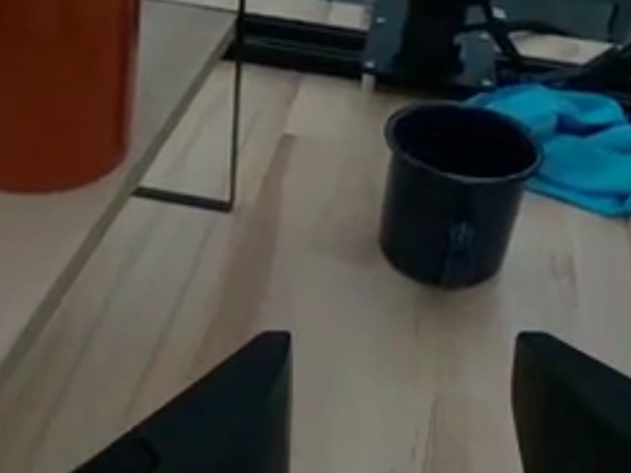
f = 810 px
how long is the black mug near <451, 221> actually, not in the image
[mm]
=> around 126 mm
